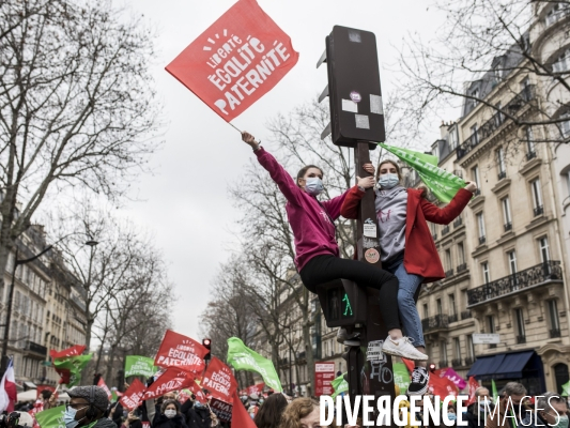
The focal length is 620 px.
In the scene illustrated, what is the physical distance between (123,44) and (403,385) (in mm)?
11872

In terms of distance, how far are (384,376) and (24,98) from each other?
14.0 metres

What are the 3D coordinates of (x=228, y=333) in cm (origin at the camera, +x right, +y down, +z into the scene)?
(-564, 1187, 6168)

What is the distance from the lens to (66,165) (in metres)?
18.3

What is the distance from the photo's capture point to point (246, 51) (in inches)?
201

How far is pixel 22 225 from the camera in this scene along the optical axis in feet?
57.1

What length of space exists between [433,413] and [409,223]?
1.42 meters

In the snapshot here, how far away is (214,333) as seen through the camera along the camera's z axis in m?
77.8

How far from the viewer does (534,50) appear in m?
22.6

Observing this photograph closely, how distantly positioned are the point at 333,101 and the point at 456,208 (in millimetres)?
1200

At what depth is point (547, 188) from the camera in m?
31.5

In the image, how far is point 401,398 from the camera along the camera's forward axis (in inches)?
156

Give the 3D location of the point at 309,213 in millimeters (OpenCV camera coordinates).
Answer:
(179, -4, 4518)

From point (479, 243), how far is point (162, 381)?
102 feet

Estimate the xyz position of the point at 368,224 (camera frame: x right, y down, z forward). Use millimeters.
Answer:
(570, 69, 4250)

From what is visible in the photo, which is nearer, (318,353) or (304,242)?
(304,242)

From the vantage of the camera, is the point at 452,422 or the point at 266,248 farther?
the point at 266,248

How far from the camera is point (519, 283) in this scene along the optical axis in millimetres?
33007

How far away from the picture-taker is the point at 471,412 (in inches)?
423

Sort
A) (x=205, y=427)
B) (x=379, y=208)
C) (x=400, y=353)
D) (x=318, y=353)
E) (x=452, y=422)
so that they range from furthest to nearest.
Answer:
(x=318, y=353)
(x=205, y=427)
(x=452, y=422)
(x=379, y=208)
(x=400, y=353)

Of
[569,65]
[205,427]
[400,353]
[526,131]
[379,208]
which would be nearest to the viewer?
[400,353]

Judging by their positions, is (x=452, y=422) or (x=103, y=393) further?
(x=452, y=422)

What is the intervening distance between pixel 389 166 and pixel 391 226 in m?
0.58
